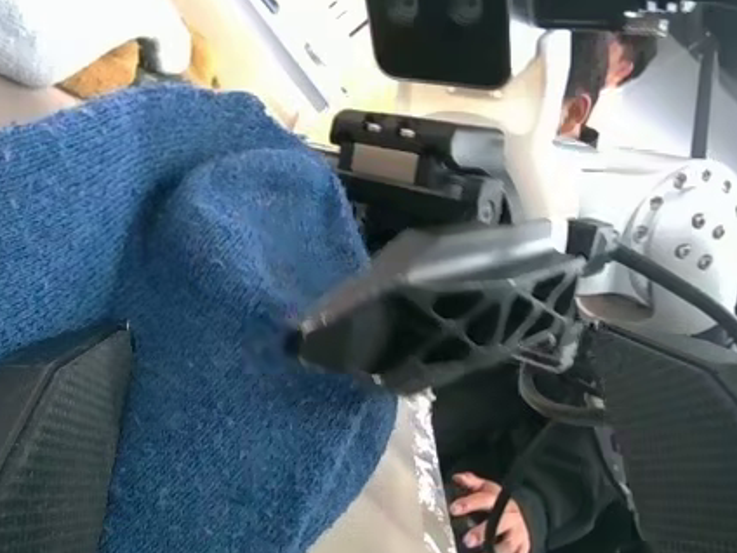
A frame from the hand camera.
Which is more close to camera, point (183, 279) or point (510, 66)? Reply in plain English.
Point (183, 279) is in front.
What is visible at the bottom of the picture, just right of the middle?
It is a person's hand, with a dark sleeve at the wrist.
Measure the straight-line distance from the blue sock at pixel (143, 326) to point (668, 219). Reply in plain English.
Somewhere around 19.3 centimetres.
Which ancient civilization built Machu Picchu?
Machu Picchu was built by the Inca.
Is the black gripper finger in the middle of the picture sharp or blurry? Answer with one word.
Blurry
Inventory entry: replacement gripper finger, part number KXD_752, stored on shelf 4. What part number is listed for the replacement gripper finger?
The part number listed is KXD_752.
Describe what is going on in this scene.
A black gripper finger reaches across a piece of blue knitted fabric that looks like a sock, with white and black robot hardware behind it. Other fabric items lie at the upper left, and people are partly visible in the background on the right.
